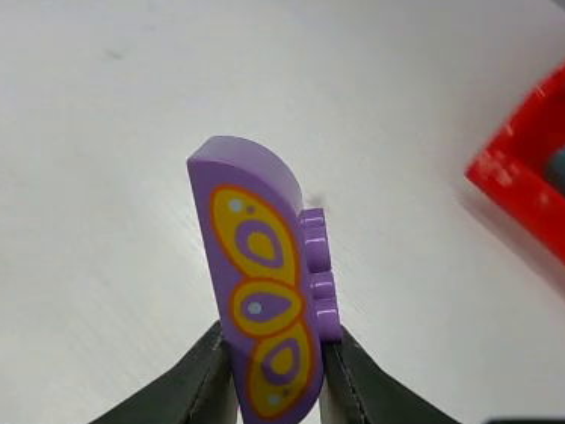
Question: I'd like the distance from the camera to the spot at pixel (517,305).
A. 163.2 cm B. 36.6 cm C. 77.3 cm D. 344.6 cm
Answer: B

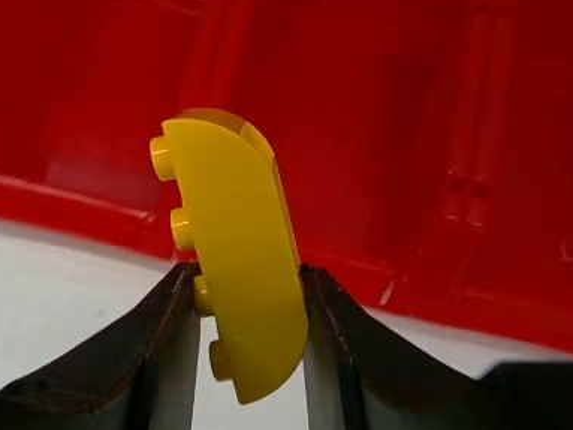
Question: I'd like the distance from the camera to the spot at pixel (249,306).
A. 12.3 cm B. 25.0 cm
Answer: A

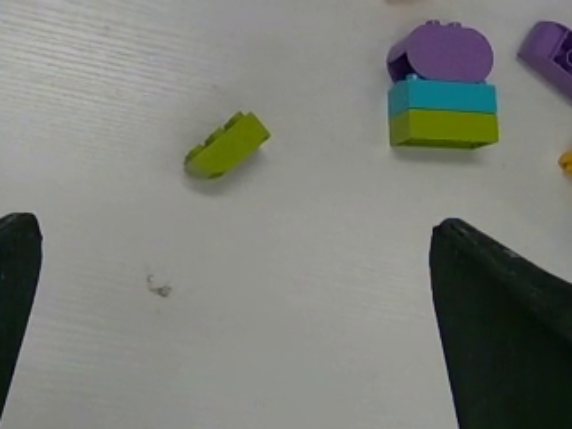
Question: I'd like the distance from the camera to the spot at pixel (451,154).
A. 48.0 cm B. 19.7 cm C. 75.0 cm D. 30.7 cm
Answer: A

